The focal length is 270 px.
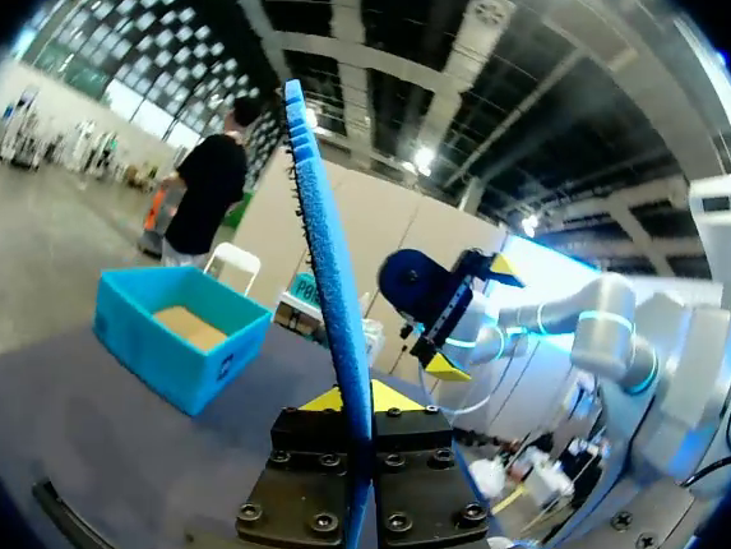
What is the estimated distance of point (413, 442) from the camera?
61mm

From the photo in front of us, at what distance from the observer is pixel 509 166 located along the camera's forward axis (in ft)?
17.028

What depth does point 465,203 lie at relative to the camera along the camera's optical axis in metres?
6.255

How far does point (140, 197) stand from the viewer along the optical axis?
16.024 ft

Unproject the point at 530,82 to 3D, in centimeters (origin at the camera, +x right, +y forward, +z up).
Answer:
(281.8, 308.9, 330.9)

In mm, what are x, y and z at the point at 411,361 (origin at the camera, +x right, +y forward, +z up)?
(377, 2112, -716)

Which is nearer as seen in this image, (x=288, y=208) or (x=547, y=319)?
(x=547, y=319)

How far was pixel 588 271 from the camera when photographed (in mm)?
1474

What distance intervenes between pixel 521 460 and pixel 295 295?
2387 millimetres

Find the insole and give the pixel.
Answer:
(328, 272)

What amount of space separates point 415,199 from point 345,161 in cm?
524.1

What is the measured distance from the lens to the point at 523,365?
2.091 metres

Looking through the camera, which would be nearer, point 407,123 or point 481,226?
point 481,226

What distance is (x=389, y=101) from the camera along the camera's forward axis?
5.464 m

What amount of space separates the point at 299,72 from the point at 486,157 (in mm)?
5087

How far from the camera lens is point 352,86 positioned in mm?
5024

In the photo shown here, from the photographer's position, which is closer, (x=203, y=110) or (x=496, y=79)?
(x=496, y=79)

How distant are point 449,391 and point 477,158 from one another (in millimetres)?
5660
